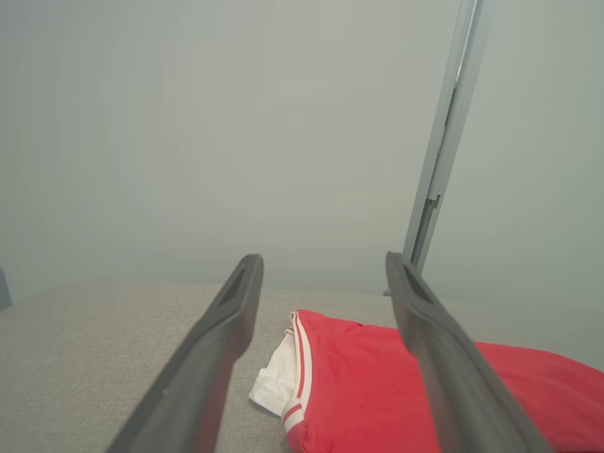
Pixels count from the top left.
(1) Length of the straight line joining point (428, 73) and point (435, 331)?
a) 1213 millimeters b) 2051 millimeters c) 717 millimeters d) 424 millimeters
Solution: c)
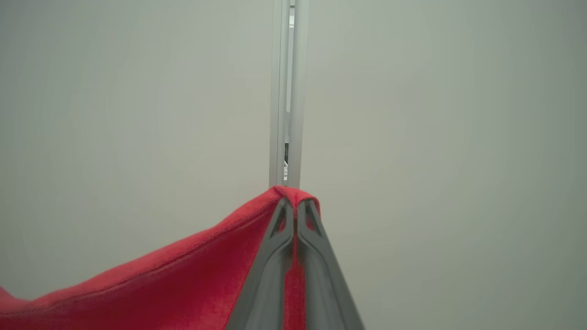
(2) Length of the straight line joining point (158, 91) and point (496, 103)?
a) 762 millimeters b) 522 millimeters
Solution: a)
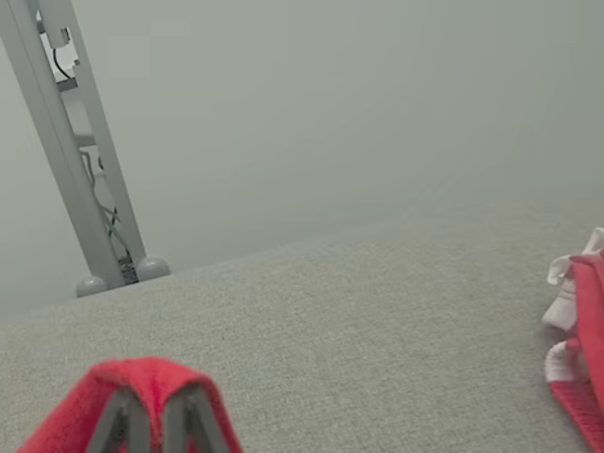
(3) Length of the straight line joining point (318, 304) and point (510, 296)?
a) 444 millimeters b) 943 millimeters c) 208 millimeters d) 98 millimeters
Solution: d)
